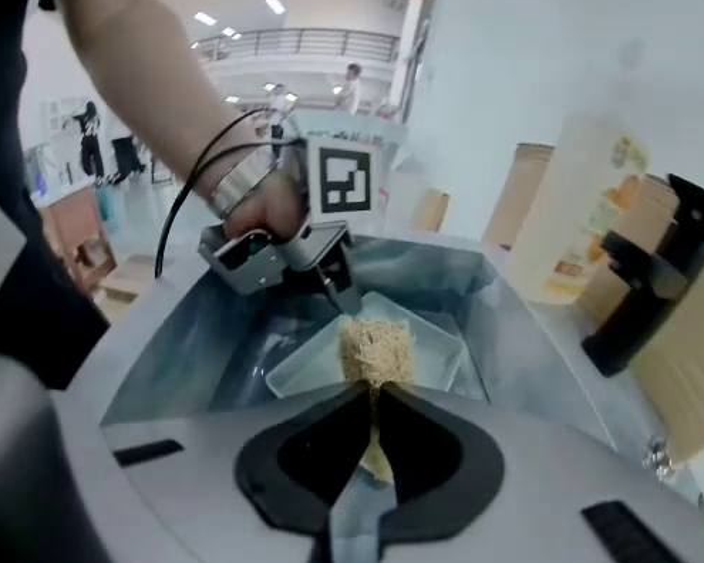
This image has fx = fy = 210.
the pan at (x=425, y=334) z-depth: 29.0 centimetres
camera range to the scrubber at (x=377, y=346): 12.6 centimetres
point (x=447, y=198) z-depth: 80.5 centimetres
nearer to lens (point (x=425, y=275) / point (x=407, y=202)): point (x=425, y=275)
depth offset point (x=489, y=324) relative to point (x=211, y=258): 9.7 centimetres
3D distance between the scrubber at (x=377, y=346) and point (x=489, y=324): 21.8 centimetres
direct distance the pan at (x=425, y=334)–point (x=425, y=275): 9.4 centimetres
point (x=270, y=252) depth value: 17.9 centimetres
